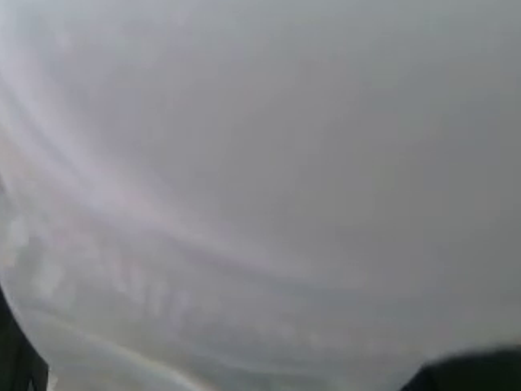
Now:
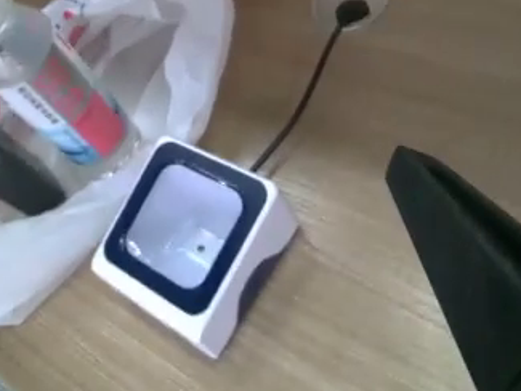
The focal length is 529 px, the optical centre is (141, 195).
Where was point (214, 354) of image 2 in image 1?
out of view
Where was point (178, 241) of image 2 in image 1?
out of view
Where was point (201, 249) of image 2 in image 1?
out of view
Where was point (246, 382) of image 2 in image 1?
out of view
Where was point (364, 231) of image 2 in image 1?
out of view
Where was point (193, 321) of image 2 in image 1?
out of view
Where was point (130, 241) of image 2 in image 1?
out of view
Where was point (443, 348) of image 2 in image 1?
out of view
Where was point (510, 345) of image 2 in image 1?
on the gripper
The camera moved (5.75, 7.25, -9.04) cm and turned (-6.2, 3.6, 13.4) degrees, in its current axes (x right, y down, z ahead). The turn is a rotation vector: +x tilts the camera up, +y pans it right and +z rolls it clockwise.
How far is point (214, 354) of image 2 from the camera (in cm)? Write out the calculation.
Match in image 1: out of view, so can't triangulate
Estimated depth: about 32.9 cm
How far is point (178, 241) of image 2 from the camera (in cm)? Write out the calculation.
Match in image 1: out of view, so can't triangulate
Estimated depth: about 32.1 cm
